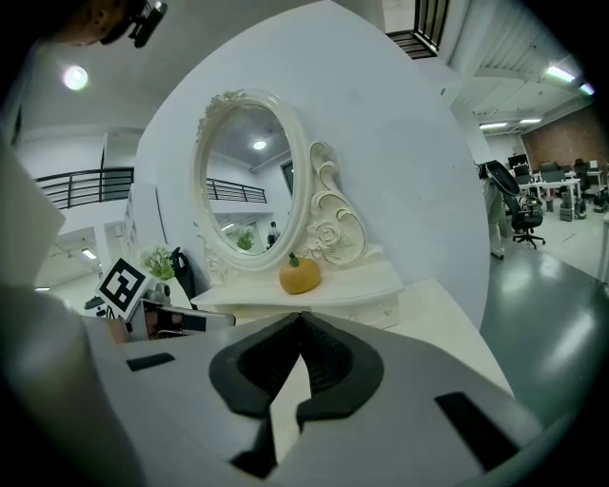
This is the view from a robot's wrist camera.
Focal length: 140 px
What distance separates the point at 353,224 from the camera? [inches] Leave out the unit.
12.7
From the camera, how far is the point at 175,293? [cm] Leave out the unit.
40.3
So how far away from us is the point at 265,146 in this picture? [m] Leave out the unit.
0.414
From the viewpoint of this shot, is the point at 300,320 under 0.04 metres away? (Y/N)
N.
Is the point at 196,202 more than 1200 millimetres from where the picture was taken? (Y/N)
N.
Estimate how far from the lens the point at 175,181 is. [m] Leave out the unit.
0.787
